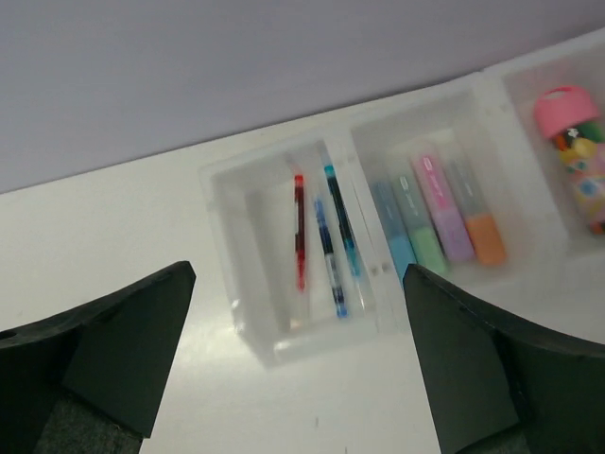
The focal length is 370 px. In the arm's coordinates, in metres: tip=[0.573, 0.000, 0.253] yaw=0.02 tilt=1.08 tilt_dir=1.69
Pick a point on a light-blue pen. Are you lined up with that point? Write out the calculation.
Light-blue pen: pixel (350, 254)
Going straight down, the gripper lands at: (347, 288)
Error right in the image ~ 0.004 m
Error up in the image ~ 0.031 m
Image right, in the arm's axes = (cos(yaw), sin(yaw)) = (cos(0.02), sin(0.02)) = (1.000, 0.020)
Image up, in the arm's axes = (-sin(yaw), cos(yaw)) = (-0.020, 1.000)
Move = error right * image right + error up * image up = 0.004 * (1.000, 0.020) + 0.031 * (-0.020, 1.000) = (0.003, 0.031) m
New position = tip + move = (0.573, 0.000) + (0.003, 0.031) = (0.576, 0.031) m
Length of the move = sqrt(0.003**2 + 0.031**2) = 0.031 m
Lined up (within 0.02 m)? 0.031 >= 0.02, so no
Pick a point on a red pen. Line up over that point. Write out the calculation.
Red pen: pixel (299, 182)
Going straight down, the gripper lands at: (347, 288)
Error right in the image ~ -0.046 m
Error up in the image ~ 0.105 m
Image right, in the arm's axes = (cos(yaw), sin(yaw)) = (cos(0.02), sin(0.02)) = (1.000, 0.020)
Image up, in the arm's axes = (-sin(yaw), cos(yaw)) = (-0.020, 1.000)
Move = error right * image right + error up * image up = -0.046 * (1.000, 0.020) + 0.105 * (-0.020, 1.000) = (-0.048, 0.104) m
New position = tip + move = (0.573, 0.000) + (-0.048, 0.104) = (0.525, 0.104) m
Length of the move = sqrt((-0.048)**2 + 0.104**2) = 0.115 m
Lined up before moving (within 0.02 m)? 0.115 >= 0.02, so no
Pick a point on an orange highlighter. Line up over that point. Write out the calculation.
Orange highlighter: pixel (479, 222)
Going straight down, the gripper lands at: (347, 288)
Error right in the image ~ 0.121 m
Error up in the image ~ 0.057 m
Image right, in the arm's axes = (cos(yaw), sin(yaw)) = (cos(0.02), sin(0.02)) = (1.000, 0.020)
Image up, in the arm's axes = (-sin(yaw), cos(yaw)) = (-0.020, 1.000)
Move = error right * image right + error up * image up = 0.121 * (1.000, 0.020) + 0.057 * (-0.020, 1.000) = (0.120, 0.059) m
New position = tip + move = (0.573, 0.000) + (0.120, 0.059) = (0.693, 0.059) m
Length of the move = sqrt(0.120**2 + 0.059**2) = 0.134 m
Lined up before moving (within 0.02 m)? 0.134 >= 0.02, so no
